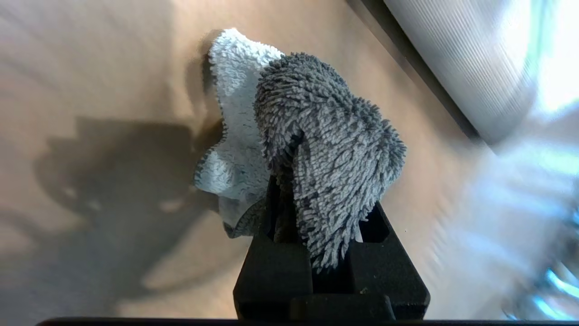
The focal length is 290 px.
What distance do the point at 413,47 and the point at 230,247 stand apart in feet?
0.824

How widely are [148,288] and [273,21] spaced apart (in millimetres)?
210

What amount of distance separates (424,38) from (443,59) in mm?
32

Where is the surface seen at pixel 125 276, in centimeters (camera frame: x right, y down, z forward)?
(-11.5, 7.6, 20.3)

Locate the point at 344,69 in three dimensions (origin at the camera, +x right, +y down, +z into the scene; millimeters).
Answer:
(43, -80, 241)

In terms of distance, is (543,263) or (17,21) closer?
(17,21)

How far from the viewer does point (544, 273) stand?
43.87 inches

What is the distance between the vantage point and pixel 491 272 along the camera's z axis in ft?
2.278

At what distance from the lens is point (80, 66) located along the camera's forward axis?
14.6 cm

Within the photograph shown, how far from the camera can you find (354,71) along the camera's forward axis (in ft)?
0.815

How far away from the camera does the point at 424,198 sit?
38.9 cm

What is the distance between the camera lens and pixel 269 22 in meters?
0.193

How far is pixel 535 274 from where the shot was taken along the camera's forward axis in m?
1.050

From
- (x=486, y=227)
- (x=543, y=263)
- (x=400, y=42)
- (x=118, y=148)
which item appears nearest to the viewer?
(x=118, y=148)

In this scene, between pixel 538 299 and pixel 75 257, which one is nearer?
pixel 75 257

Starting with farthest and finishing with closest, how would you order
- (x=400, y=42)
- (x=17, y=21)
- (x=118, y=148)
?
(x=400, y=42) → (x=118, y=148) → (x=17, y=21)

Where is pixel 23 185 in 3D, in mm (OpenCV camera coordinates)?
(-137, 10, 149)

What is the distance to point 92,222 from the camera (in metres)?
0.178

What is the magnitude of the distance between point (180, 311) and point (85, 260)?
0.090 metres

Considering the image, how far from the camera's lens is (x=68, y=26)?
0.138 m

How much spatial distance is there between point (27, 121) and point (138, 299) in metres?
0.141

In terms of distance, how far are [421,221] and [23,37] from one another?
425mm
